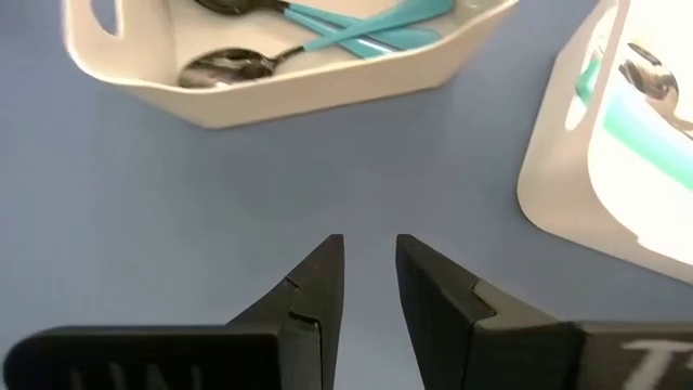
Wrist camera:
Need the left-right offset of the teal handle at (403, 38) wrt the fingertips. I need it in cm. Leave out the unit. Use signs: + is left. -2.4
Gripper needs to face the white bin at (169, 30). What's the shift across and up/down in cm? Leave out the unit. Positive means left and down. (12.5, -7.5)
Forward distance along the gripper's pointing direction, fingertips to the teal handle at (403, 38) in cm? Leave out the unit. 14.1
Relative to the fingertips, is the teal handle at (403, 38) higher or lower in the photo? higher
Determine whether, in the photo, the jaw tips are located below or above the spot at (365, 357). above
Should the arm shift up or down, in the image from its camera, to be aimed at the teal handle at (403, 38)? up
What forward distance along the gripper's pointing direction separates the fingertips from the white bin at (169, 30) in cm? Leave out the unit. 15.3
